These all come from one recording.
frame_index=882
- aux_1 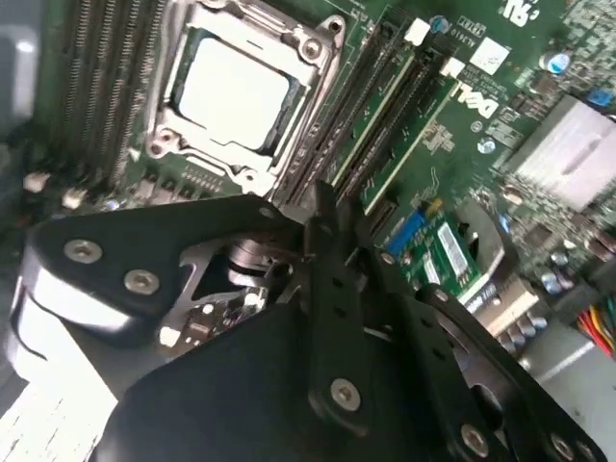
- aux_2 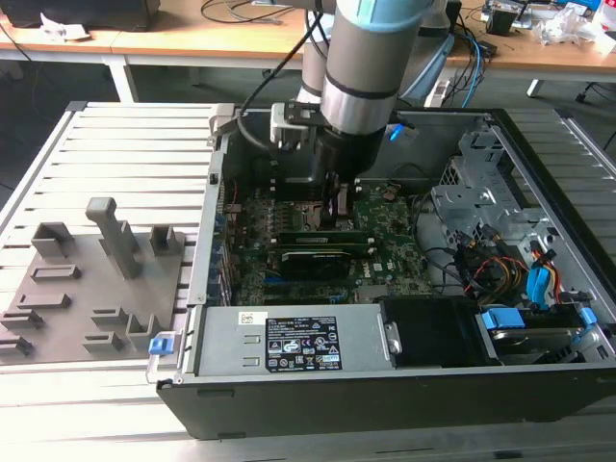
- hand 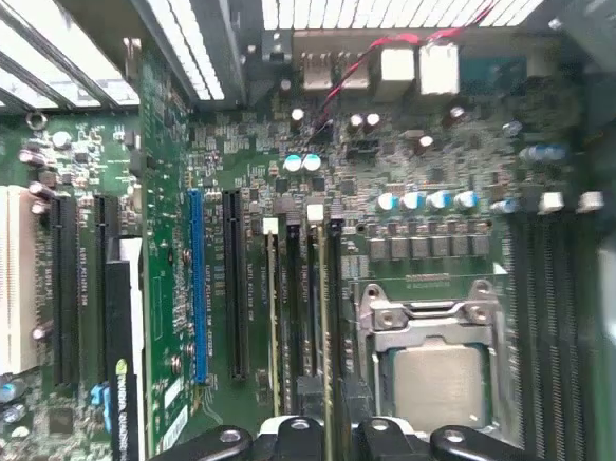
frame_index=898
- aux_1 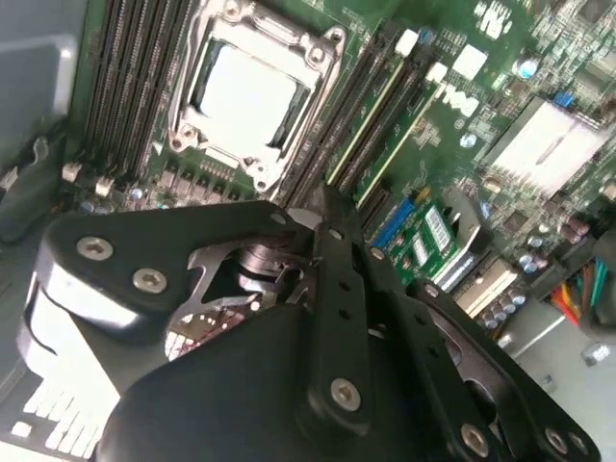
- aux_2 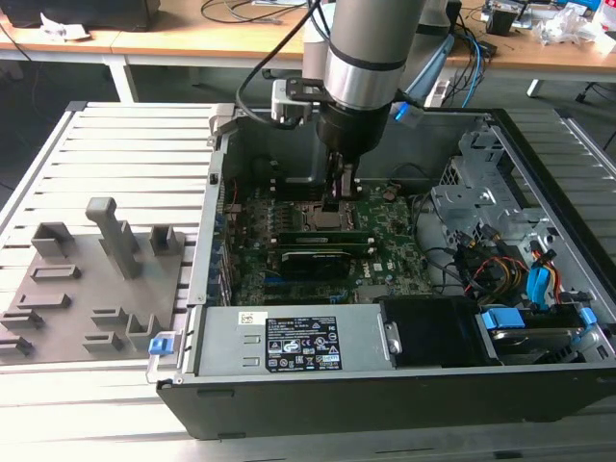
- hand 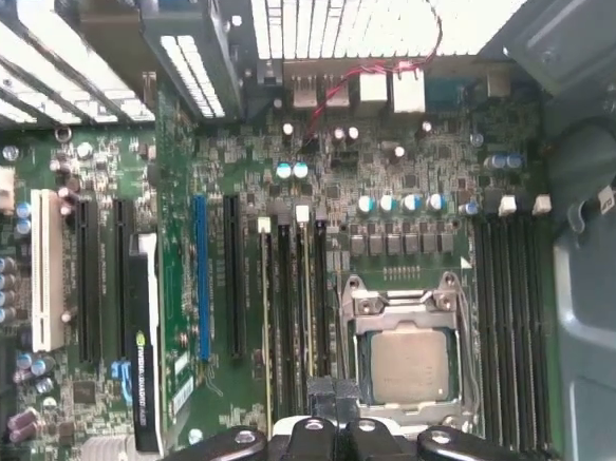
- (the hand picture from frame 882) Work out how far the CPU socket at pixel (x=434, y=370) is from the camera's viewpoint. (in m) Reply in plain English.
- Looks like 0.202 metres.
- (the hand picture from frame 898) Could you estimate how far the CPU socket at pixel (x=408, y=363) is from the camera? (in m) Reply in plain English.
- 0.232 metres from the camera.
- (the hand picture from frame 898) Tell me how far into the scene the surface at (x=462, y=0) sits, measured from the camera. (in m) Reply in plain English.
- I'd estimate 0.167 metres.
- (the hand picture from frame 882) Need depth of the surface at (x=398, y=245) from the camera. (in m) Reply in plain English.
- Roughly 0.205 metres.
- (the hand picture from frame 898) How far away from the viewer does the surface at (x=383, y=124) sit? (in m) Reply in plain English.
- I'd estimate 0.243 metres.
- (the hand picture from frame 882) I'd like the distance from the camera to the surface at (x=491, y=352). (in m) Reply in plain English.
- 0.205 metres from the camera.
